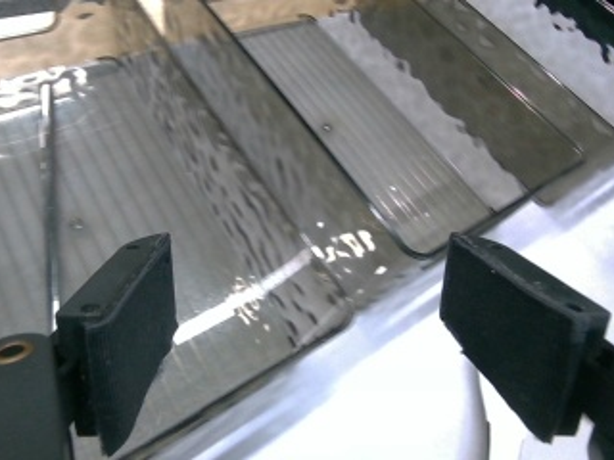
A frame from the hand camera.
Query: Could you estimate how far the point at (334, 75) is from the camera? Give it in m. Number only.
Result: 0.356
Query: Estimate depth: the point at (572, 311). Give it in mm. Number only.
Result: 69
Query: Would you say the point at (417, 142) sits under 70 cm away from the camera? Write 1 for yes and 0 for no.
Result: 1
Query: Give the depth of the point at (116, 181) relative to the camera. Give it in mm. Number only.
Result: 247
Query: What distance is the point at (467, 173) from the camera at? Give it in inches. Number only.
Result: 12.8
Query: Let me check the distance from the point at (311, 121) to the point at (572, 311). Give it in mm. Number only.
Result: 271
